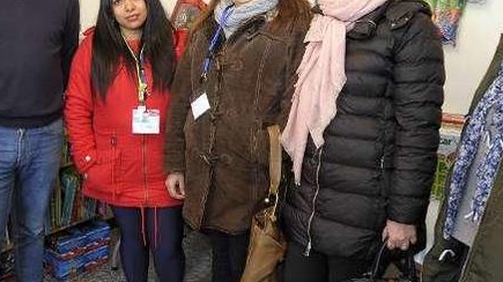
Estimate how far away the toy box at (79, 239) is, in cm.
271.1
